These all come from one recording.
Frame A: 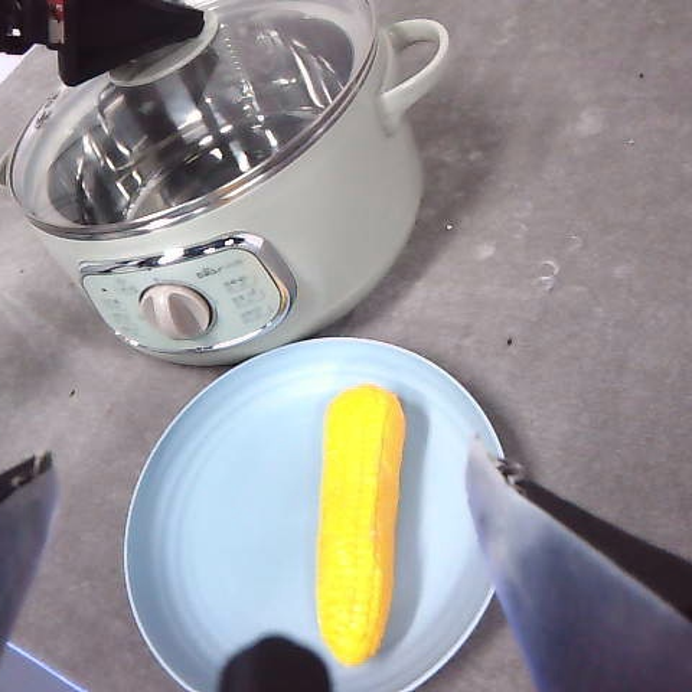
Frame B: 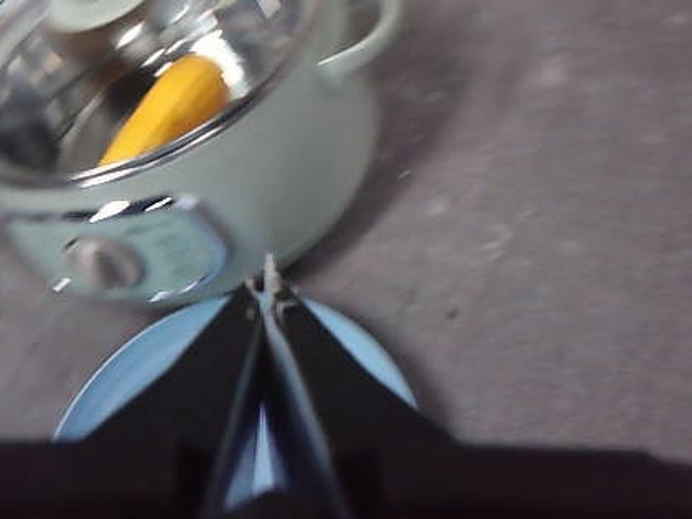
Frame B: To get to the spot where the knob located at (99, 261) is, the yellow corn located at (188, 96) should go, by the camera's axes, 3.7 centimeters left, 9.1 centimeters down and 8.3 centimeters back.
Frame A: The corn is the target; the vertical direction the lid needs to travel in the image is down.
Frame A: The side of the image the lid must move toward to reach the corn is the right.
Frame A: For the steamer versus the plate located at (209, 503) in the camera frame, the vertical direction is up.
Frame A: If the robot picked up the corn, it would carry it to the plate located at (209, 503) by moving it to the left in the frame.
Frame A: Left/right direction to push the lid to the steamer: right.
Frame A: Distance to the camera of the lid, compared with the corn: farther.
